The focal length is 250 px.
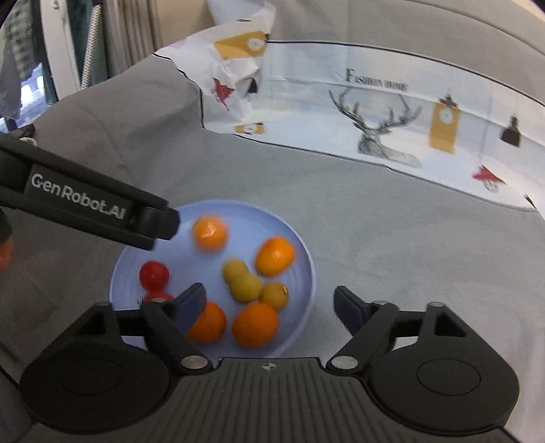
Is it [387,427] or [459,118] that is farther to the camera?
[459,118]

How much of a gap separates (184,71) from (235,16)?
201 mm

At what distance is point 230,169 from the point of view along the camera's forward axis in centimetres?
37.8

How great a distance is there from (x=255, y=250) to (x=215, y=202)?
75 mm

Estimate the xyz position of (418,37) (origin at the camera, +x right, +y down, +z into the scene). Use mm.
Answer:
(284, -366, 323)

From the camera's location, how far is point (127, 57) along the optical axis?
0.581 meters

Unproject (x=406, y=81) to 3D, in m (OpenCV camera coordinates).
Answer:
(0.266, -0.288, 0.386)

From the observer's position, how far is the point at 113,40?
1.657ft

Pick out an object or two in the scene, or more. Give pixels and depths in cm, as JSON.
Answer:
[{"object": "plate", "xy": [191, 269], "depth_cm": 24.9}, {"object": "orange", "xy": [209, 233], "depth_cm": 24.3}, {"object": "yellow fruit", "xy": [246, 288], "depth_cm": 21.6}]

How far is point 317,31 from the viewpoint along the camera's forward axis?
1.295 ft

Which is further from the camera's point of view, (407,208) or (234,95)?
(234,95)

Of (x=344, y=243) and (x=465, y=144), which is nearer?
(x=344, y=243)

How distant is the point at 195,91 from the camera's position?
38.2cm

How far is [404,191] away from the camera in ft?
1.113

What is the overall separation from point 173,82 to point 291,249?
1.101 ft

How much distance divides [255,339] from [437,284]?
202mm

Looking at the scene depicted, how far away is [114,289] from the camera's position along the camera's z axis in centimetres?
20.9

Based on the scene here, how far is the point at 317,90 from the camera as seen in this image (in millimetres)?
472
